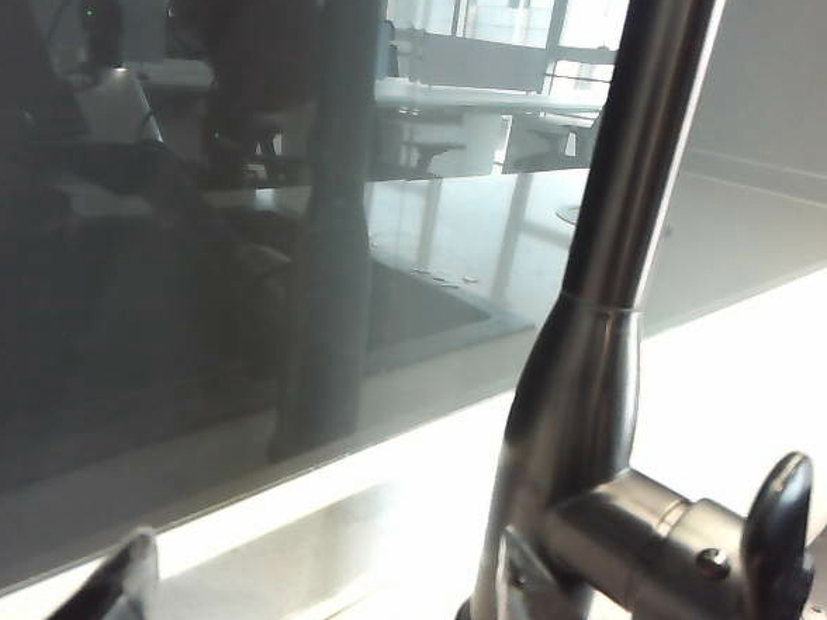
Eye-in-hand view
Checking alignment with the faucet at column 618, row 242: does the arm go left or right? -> I'd say right.
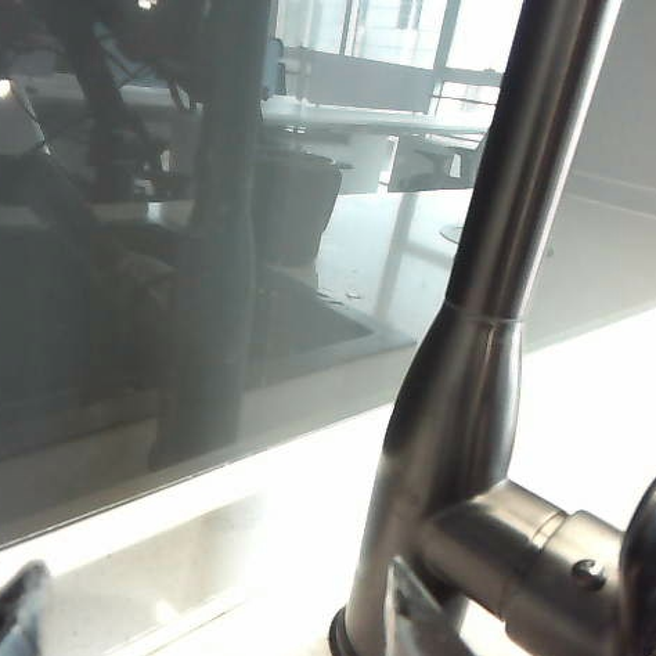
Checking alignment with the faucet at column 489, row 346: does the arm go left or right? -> I'd say right.
